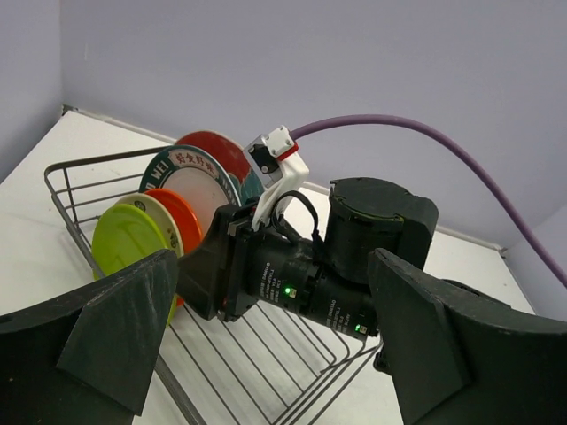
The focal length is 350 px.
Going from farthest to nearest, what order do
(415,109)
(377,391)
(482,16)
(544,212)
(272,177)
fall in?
(544,212) > (415,109) > (482,16) > (377,391) > (272,177)

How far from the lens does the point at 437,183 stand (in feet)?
2.764

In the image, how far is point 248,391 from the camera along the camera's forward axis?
16.54 inches

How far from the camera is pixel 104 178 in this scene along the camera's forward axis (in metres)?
0.567

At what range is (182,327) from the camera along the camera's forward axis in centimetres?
43.9

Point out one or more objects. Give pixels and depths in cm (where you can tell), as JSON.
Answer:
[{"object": "red plate", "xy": [222, 146], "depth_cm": 39.9}, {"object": "rack", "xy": [72, 173]}]

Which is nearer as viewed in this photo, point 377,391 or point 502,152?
point 377,391

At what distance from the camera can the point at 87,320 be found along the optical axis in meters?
0.082

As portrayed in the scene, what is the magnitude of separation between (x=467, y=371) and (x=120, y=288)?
9.1 centimetres

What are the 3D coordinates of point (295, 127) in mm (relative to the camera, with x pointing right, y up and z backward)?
(20, 189, -725)

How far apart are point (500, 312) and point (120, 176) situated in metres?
0.609

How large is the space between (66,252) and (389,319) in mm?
460

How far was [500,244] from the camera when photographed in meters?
1.006

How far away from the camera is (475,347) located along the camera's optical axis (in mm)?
70

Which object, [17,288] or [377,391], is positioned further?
[377,391]

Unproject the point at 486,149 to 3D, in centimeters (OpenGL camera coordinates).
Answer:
(45.2, 15.4, -77.3)

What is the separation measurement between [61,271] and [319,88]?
52.6cm

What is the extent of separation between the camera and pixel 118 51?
0.611 m
